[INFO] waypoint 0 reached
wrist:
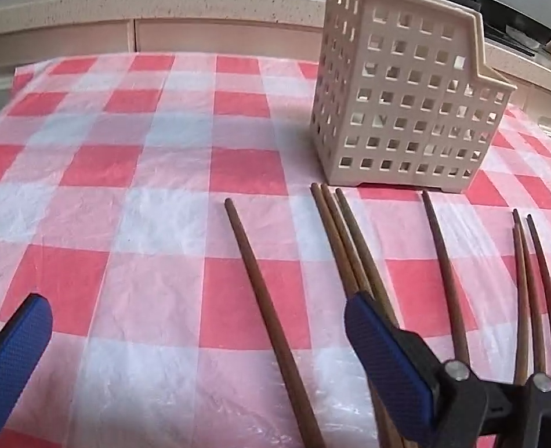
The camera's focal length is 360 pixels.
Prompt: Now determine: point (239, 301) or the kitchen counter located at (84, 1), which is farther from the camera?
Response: The kitchen counter located at (84, 1)

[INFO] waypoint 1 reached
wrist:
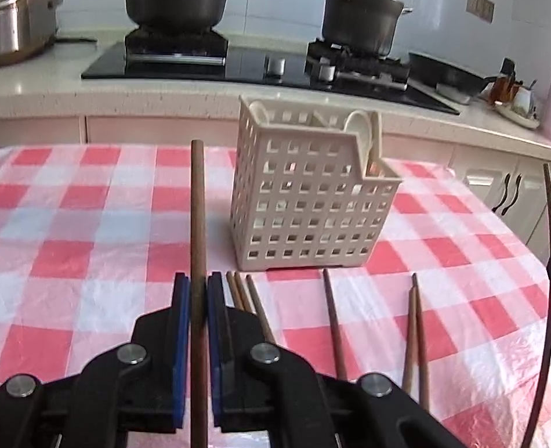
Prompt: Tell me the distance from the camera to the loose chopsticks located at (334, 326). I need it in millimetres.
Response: 304 mm

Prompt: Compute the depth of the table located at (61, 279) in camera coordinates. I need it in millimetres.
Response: 280 mm

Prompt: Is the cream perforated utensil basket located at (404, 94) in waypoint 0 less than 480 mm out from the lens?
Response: Yes

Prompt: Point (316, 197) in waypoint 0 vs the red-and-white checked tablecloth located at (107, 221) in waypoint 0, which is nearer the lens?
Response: The red-and-white checked tablecloth located at (107, 221) in waypoint 0

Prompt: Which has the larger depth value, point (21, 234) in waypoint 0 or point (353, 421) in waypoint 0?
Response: Point (21, 234) in waypoint 0

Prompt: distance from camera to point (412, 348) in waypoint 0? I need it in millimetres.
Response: 85 mm

